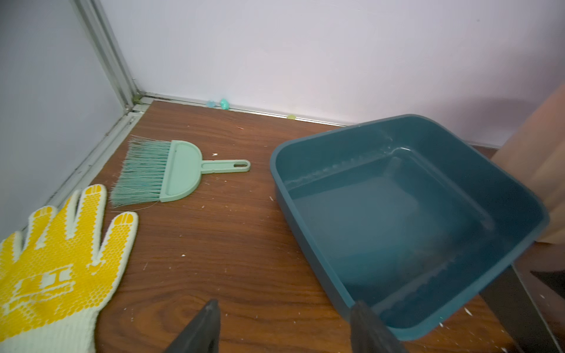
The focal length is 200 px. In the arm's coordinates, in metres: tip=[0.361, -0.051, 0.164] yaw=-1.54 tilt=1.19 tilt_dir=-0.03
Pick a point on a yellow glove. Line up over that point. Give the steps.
Yellow glove: at (59, 276)
Spot straight below the gripper: (261, 342)
Error right in the picture ≈ -0.221 m
Error up in the picture ≈ 0.052 m
Picture right, in the arm's axes = (cos(yaw), sin(yaw)) = (cos(-1.54), sin(-1.54)) = (0.031, -1.000)
Picture up, in the arm's axes = (-sin(yaw), cos(yaw)) = (1.000, 0.031)
Move = error right × picture right + error up × picture up = -0.221 × (0.031, -1.000) + 0.052 × (1.000, 0.031) = (0.045, 0.223) m
New position = tip + move = (0.361, -0.051) + (0.045, 0.223) = (0.406, 0.172) m
Length of the move = √(0.045² + 0.223²) = 0.227 m
Lined up before moving (within 0.02 m)? 0.227 ≥ 0.02, so no
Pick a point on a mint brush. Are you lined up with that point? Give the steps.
Mint brush: at (163, 168)
Spot straight below the gripper: (261, 342)
Error right in the picture ≈ -0.174 m
Error up in the picture ≈ 0.214 m
Picture right, in the arm's axes = (cos(yaw), sin(yaw)) = (cos(-1.54), sin(-1.54)) = (0.031, -1.000)
Picture up, in the arm's axes = (-sin(yaw), cos(yaw)) = (1.000, 0.031)
Move = error right × picture right + error up × picture up = -0.174 × (0.031, -1.000) + 0.214 × (1.000, 0.031) = (0.209, 0.181) m
New position = tip + move = (0.361, -0.051) + (0.209, 0.181) = (0.570, 0.130) m
Length of the move = √(0.209² + 0.181²) = 0.276 m
Lined up (within 0.02 m)? 0.276 ≥ 0.02, so no
